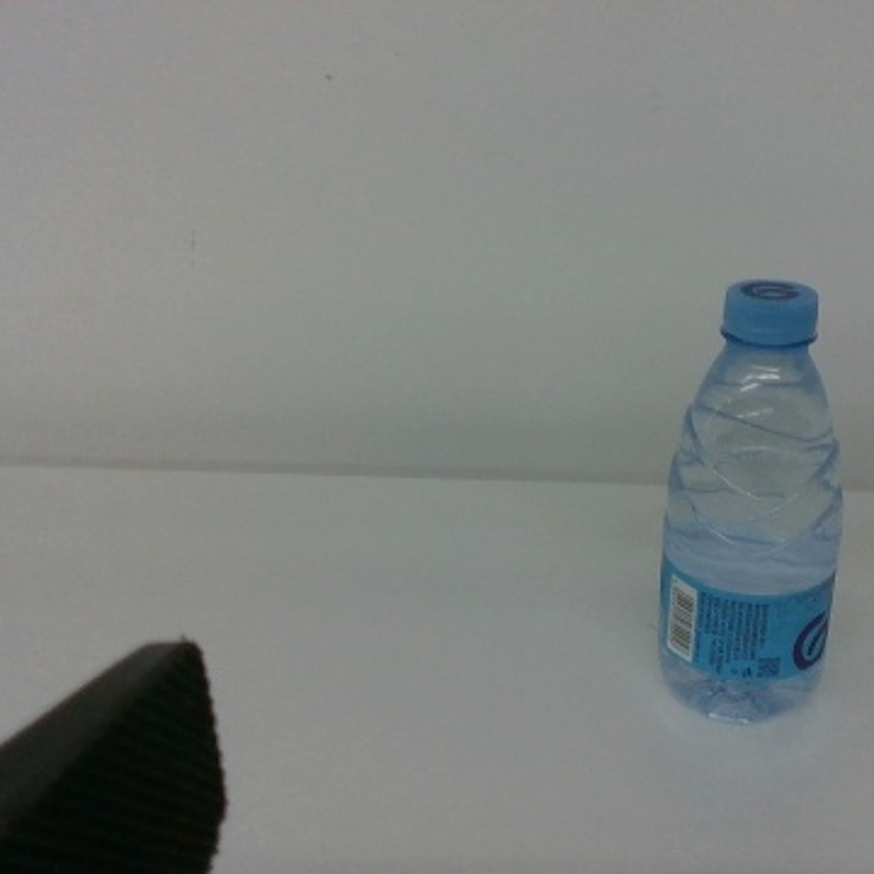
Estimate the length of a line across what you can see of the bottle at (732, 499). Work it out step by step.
Physical size ≈ 6.0 cm
Endpoints: (670, 494), (841, 509)
Apparent size = √((841 - 670)² + (509 - 494)²) = 172 px
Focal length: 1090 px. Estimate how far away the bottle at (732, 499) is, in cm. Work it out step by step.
Depth = focal length · physical size / apparent size = 1090 · 6.0 / 172 = 38.0 cm
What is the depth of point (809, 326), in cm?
36.0
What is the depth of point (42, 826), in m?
0.09
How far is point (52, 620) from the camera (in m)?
0.49
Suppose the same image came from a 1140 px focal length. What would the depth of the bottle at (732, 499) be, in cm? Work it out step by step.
Depth = focal length · physical size / apparent size = 1140 · 6.0 / 172 = 39.8 cm
